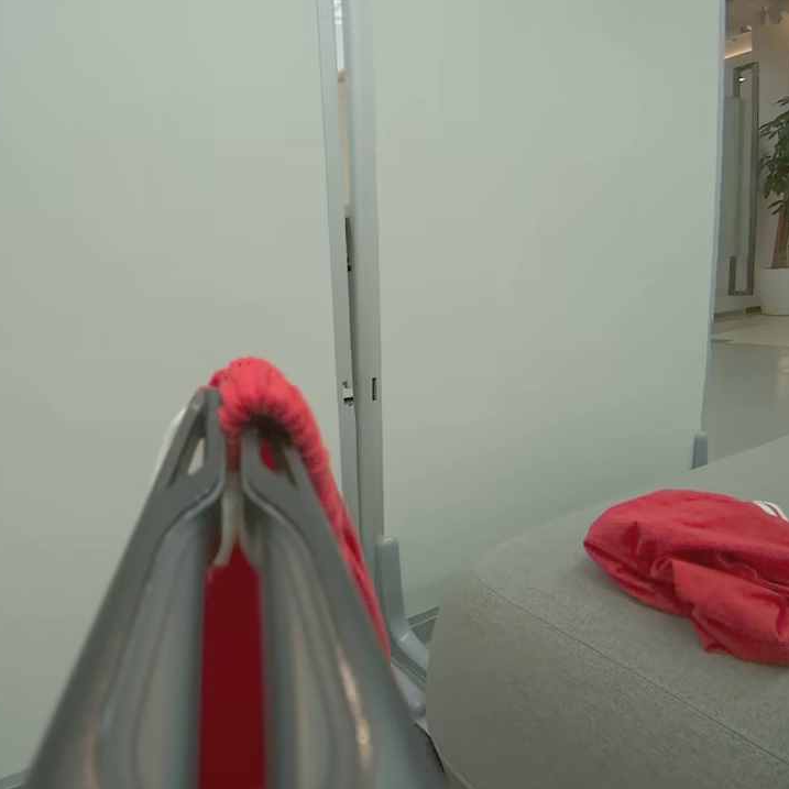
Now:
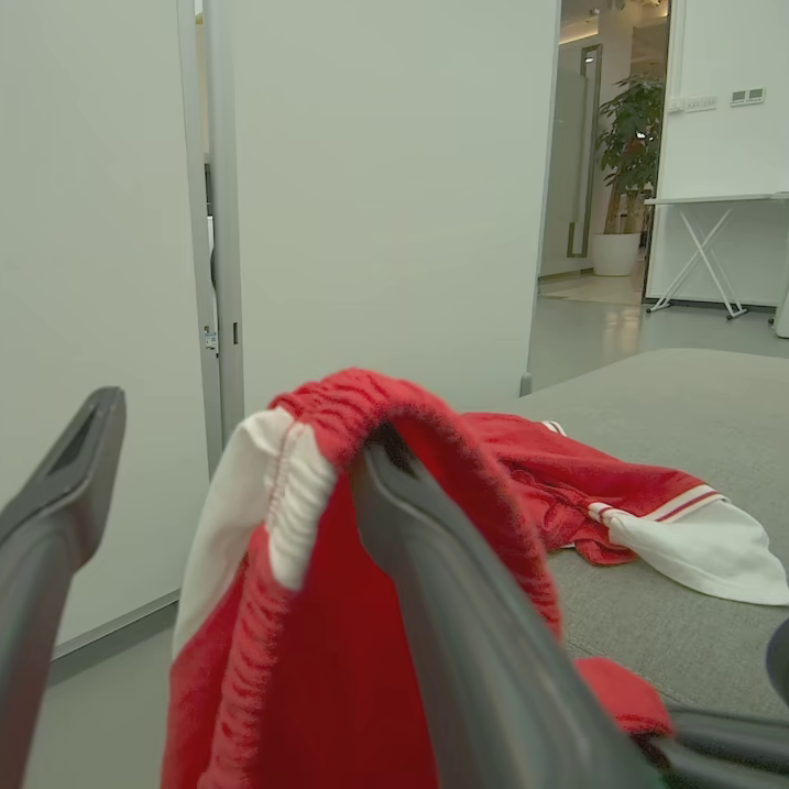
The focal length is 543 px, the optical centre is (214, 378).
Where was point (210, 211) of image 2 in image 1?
[350, 264]
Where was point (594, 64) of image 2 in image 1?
[749, 83]
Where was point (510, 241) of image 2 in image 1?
[678, 284]
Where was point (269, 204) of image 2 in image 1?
[410, 254]
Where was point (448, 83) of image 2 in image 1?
[603, 118]
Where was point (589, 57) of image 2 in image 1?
[742, 77]
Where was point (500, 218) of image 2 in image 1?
[666, 259]
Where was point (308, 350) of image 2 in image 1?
[451, 406]
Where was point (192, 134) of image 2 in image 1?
[332, 189]
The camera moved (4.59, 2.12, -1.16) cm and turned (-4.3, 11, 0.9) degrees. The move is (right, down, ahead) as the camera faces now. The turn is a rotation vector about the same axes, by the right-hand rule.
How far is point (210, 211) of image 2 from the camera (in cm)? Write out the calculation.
In image 1: (350, 264)
Lens distortion: small
Without the rotation = (350, 264) rotated by (4.3, -11, -0.9) degrees = (242, 223)
Shift in x = 242 - 210 = 32 px
Pixels from centre = 242 - 214 = 28 px
Depth = (focal length * move right - pixels from centre * move ahead) / shift = (543 * 4.59 - 28 * (-1.16)) / 32 = (2492.37 - (-32.48)) / 32 = 2524.85 / 32 = 78.9 cm
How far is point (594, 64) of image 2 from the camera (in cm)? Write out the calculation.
In image 1: (749, 83)
Lens distortion: too large to triangulate
Depth by eye ~ 379.3 cm
